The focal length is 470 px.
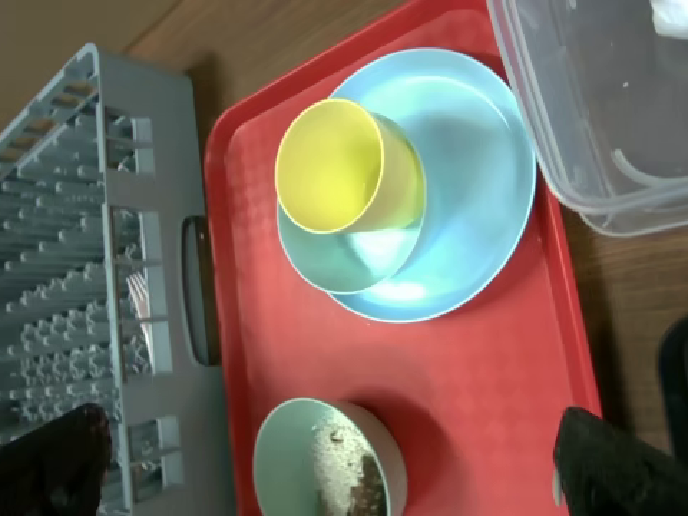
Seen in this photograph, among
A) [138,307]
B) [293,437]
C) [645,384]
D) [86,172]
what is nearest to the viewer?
[645,384]

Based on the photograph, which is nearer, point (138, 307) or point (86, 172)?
point (138, 307)

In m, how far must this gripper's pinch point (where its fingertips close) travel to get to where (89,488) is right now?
0.05

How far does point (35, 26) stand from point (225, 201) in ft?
1.07

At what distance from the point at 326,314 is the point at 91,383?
362 millimetres

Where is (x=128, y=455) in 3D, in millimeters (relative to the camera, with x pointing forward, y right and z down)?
(363, -171, 156)

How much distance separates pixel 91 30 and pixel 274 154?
0.32 metres

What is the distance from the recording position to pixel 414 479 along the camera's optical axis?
322 mm

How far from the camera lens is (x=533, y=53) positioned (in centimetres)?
19.8

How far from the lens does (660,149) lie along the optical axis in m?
0.24

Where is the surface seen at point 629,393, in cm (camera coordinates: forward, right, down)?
(25.2, 15.3, 7.3)

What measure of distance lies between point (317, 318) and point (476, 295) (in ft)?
0.44

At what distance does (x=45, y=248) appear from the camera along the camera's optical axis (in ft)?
1.62

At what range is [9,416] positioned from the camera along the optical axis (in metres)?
0.63

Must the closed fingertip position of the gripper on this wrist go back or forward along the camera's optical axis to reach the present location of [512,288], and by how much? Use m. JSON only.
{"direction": "forward", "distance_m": 0.194}

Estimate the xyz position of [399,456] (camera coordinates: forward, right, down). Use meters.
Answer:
(0.320, 0.038, 0.136)

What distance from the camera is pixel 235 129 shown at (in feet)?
1.46

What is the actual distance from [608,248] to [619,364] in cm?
6.4

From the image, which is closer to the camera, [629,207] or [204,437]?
[629,207]

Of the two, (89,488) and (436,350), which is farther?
(436,350)

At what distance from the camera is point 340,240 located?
357mm

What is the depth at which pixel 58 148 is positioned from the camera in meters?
0.49

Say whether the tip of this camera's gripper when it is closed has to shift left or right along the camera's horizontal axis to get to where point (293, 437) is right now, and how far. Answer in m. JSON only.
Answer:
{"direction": "left", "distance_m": 0.037}

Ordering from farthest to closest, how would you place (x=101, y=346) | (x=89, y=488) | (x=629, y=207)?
1. (x=101, y=346)
2. (x=629, y=207)
3. (x=89, y=488)

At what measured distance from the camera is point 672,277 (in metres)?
0.24

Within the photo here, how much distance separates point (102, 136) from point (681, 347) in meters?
0.45

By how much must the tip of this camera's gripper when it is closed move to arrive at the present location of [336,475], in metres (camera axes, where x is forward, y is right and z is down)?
(0.256, -0.004, 0.129)
